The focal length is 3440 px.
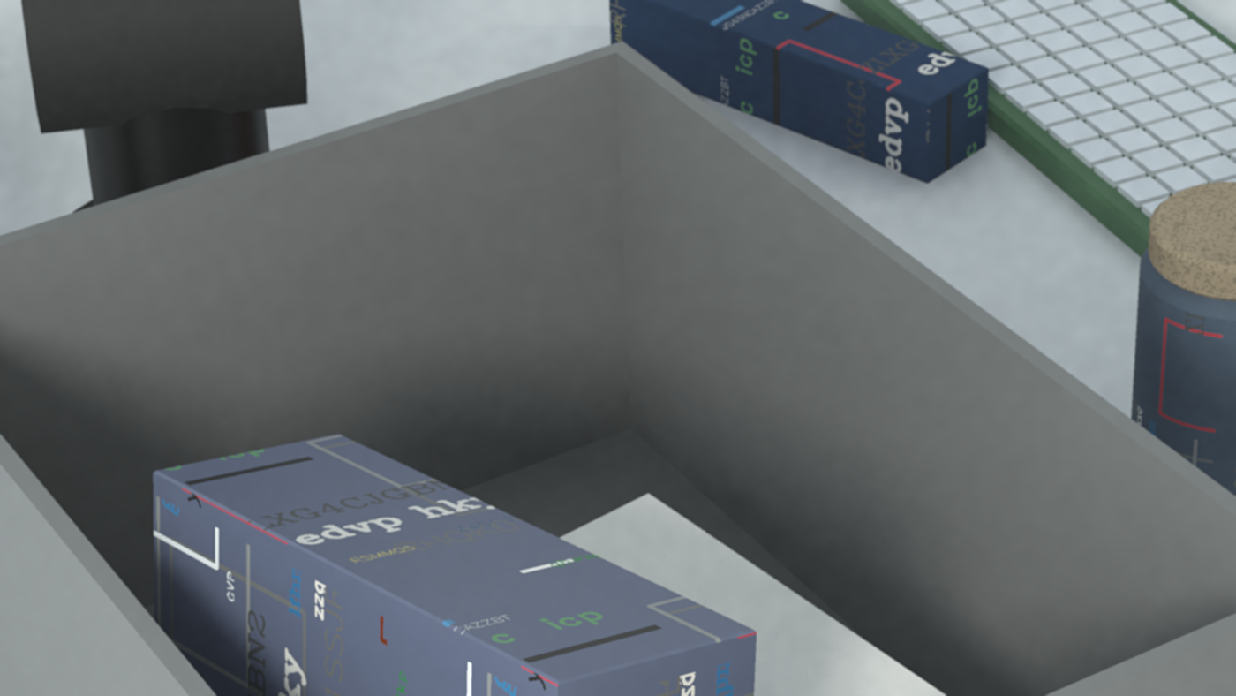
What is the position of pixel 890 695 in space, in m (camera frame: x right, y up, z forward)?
(0.084, -0.107, 1.056)

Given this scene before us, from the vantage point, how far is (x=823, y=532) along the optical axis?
1237mm

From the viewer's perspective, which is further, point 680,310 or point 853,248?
point 680,310

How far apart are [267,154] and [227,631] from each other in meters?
0.235

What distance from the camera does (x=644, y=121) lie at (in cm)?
126.0

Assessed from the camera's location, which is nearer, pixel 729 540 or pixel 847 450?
pixel 847 450

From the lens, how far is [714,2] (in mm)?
1576

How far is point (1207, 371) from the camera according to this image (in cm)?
122.8

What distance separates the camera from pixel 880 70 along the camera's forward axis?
59.67 inches

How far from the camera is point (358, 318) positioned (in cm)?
125.6

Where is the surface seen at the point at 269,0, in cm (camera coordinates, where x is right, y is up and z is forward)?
(-13.4, 13.3, 131.8)

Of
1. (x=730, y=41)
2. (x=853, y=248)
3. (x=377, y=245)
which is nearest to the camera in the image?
(x=853, y=248)

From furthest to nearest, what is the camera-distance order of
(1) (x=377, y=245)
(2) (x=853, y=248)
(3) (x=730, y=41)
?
(3) (x=730, y=41)
(1) (x=377, y=245)
(2) (x=853, y=248)

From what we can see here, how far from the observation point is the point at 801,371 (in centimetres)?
121.4

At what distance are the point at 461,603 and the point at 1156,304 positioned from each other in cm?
37.9

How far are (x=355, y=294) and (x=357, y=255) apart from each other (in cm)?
1.6

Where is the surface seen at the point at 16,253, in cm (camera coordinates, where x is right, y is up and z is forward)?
(-20.4, 3.2, 116.5)

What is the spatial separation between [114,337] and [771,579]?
10.12 inches

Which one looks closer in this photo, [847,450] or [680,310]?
[847,450]

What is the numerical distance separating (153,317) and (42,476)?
0.069 meters

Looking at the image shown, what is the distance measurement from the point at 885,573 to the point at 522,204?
19.7 cm

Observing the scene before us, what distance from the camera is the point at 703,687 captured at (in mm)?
928

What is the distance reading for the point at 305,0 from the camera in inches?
66.16
